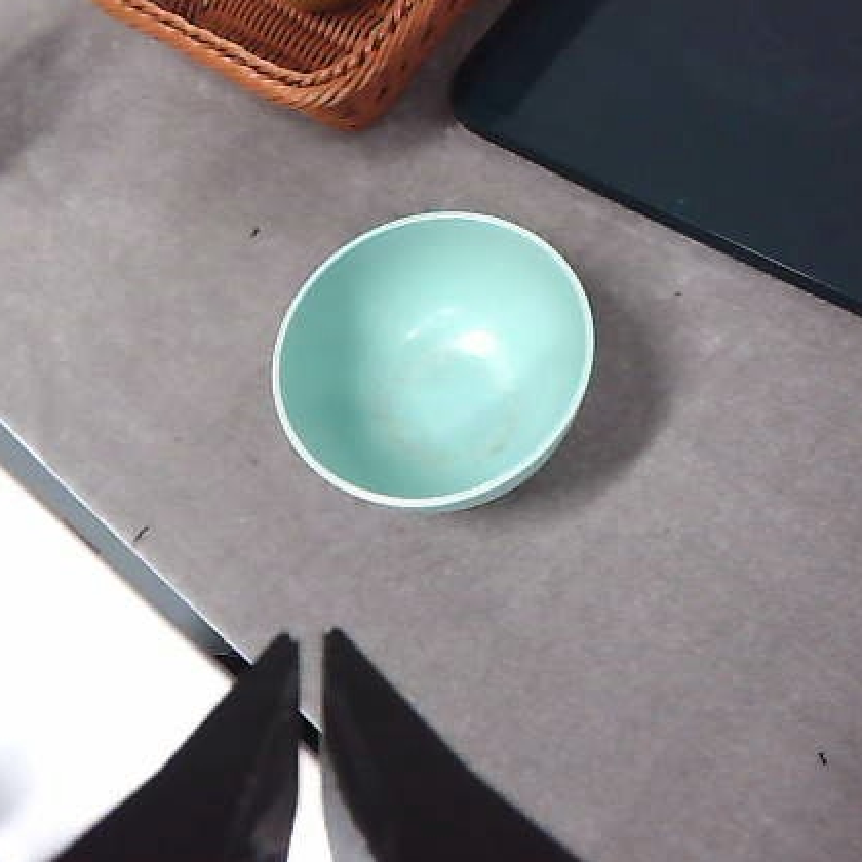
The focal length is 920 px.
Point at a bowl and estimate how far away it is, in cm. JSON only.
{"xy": [434, 360], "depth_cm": 39.4}
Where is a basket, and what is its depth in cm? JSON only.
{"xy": [397, 23], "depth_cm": 39.4}
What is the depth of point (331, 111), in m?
0.420
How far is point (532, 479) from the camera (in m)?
0.367
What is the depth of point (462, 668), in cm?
34.8
